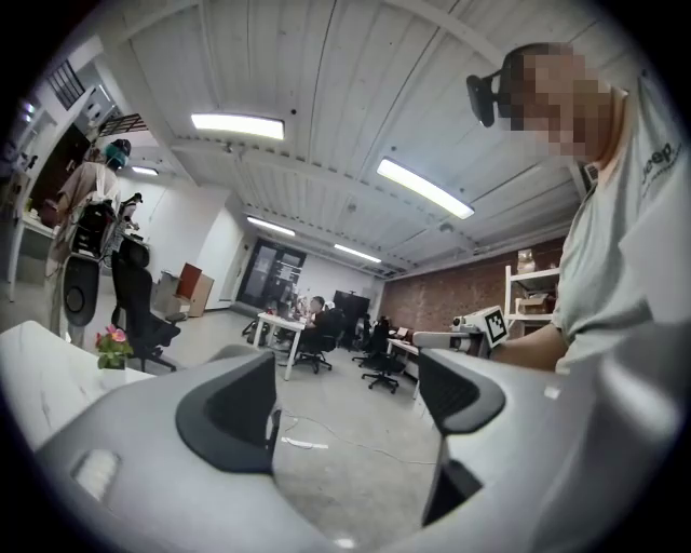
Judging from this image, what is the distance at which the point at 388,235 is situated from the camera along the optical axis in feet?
11.554

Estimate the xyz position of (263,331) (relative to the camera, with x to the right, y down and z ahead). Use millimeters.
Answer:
(-1617, 1092, 2740)

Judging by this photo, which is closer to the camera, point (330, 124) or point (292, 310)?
point (330, 124)

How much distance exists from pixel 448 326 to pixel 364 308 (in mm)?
2829

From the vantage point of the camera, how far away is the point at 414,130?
124.4 centimetres

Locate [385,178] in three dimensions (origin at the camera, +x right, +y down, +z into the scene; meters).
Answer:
(0.484, -1.283, 2.005)

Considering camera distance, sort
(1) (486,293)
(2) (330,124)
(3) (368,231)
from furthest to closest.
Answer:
(3) (368,231), (1) (486,293), (2) (330,124)

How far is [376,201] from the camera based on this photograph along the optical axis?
220.3 centimetres

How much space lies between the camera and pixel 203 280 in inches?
104.14

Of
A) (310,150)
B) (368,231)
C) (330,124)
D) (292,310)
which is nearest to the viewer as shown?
(330,124)

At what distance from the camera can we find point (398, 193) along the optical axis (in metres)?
2.207

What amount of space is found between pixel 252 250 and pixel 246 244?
0.244 meters

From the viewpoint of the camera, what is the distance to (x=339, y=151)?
5.740 ft

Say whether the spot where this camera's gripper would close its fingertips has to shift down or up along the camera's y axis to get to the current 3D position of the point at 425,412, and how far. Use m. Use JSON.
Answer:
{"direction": "down", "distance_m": 1.692}

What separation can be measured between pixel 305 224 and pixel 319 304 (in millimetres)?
2258

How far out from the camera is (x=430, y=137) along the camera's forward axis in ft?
4.128

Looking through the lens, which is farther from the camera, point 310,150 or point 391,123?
point 310,150

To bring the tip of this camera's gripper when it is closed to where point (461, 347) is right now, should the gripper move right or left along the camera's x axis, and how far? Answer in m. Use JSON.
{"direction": "right", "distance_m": 0.188}

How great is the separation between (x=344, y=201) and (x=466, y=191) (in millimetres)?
1932

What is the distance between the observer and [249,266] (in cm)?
453.9

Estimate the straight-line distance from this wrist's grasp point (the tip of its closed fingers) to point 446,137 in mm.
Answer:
2000

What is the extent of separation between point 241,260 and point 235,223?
4.375 feet

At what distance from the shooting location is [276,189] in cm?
280.3

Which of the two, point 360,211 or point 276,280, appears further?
point 276,280

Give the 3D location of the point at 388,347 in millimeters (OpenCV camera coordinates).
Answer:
(820, 1618, 3299)

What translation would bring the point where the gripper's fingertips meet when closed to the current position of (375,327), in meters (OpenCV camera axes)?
(0.430, 0.917, 2.653)

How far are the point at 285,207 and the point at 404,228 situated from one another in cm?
264.5
